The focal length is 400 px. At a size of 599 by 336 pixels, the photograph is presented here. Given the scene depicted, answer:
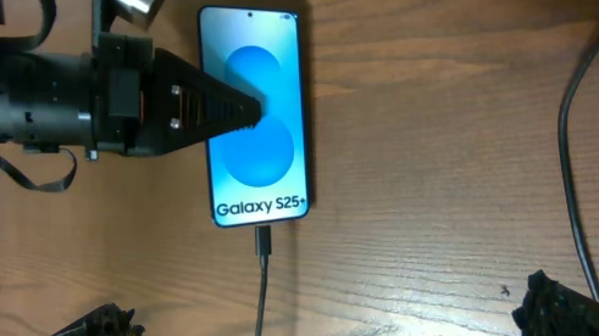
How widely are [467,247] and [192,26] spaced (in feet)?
1.02

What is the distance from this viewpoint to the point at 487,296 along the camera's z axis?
0.26m

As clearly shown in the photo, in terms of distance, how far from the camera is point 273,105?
0.29 m

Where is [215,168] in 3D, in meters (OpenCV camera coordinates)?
(-0.059, 0.001, 0.280)

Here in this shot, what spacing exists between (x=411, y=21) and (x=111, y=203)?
0.36 metres

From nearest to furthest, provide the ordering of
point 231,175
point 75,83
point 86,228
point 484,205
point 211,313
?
point 75,83
point 484,205
point 231,175
point 211,313
point 86,228

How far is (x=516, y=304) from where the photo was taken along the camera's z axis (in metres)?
0.25

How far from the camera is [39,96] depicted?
222mm

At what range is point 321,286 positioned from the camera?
1.034 feet

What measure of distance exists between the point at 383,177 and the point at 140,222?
26.5cm

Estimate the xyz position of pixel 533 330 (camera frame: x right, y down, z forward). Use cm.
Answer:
(5.2, 3.6, 8.5)

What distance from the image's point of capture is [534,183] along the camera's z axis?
24.4 cm

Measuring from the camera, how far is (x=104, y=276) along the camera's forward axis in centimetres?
44.6

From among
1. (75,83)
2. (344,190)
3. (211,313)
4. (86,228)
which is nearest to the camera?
(75,83)

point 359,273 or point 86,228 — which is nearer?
point 359,273

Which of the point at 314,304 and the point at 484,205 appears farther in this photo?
the point at 314,304

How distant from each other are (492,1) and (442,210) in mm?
141

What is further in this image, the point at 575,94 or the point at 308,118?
the point at 308,118

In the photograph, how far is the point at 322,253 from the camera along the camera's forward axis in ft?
1.03

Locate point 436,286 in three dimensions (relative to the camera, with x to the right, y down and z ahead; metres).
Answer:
(0.096, 0.084, 0.272)

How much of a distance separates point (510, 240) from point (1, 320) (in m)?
0.65

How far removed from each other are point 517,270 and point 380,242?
9.3 cm

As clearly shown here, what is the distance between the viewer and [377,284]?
29.3 centimetres
